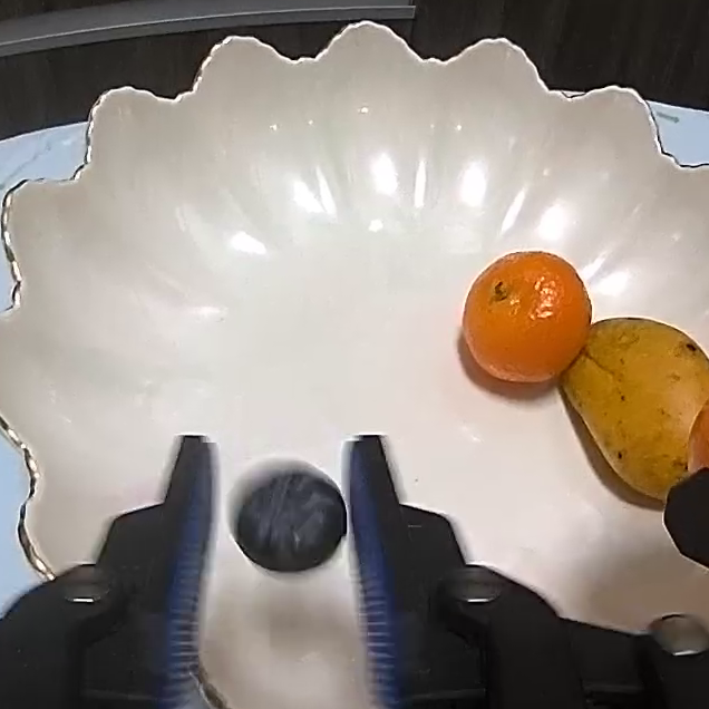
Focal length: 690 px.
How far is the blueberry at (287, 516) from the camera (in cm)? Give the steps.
True size: about 1.8 cm
Edges: (253, 482), (328, 557)
Size in pixels = sqrt((328 - 253)^2 + (557 - 482)^2) = 106 px
Depth = focal length * true size / size in pixels = 690 * 1.8 / 106 = 11.7 cm
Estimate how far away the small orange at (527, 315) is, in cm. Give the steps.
True size: about 4.5 cm
Edges: (527, 251), (527, 382)
Size in pixels = 382 - 251 = 131 px
Depth = focal length * true size / size in pixels = 690 * 4.5 / 131 = 23.7 cm
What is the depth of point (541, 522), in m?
0.204
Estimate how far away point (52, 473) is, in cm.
16.6
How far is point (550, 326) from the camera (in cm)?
21.7
